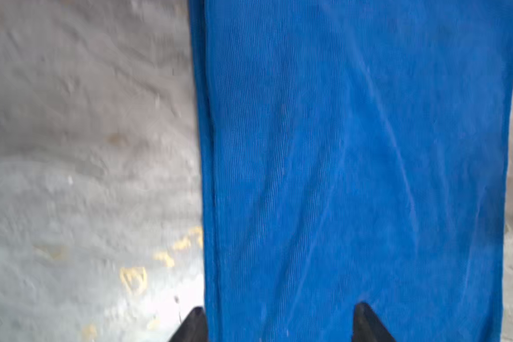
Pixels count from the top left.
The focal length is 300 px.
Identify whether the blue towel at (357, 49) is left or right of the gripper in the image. right
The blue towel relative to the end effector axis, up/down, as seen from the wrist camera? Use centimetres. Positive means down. -5.3
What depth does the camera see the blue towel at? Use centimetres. 20.8
